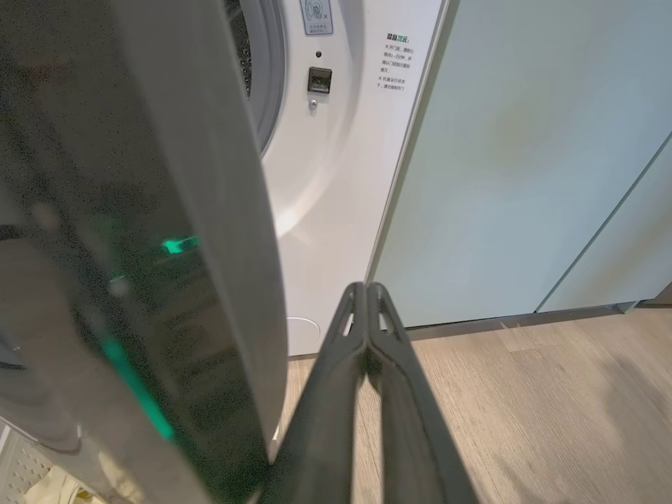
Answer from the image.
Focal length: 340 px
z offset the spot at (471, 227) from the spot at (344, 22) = 7.5 inches
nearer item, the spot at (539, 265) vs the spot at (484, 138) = the spot at (484, 138)
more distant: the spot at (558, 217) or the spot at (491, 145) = the spot at (558, 217)
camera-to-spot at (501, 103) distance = 13.8 inches
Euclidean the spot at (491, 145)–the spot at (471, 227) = 5.1 inches
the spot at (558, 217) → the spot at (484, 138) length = 9.2 inches
